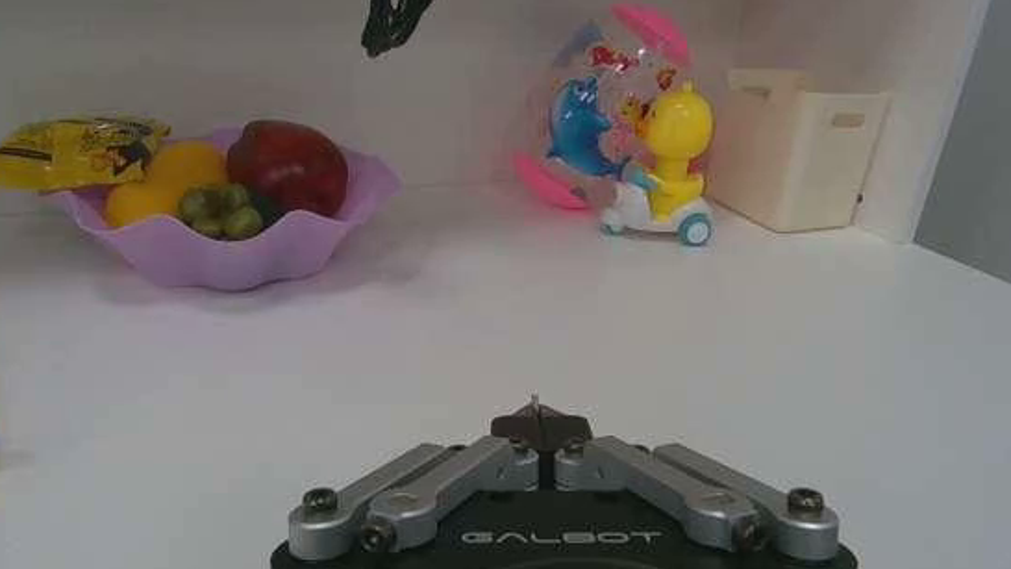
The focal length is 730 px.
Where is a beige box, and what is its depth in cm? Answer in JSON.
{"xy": [810, 151], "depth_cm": 59.9}
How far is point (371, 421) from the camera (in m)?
0.342
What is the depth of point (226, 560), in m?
0.261
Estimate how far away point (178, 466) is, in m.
0.303
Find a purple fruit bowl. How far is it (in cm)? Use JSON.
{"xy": [224, 262], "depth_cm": 41.0}
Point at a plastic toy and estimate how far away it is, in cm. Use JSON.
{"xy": [674, 139], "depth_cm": 55.2}
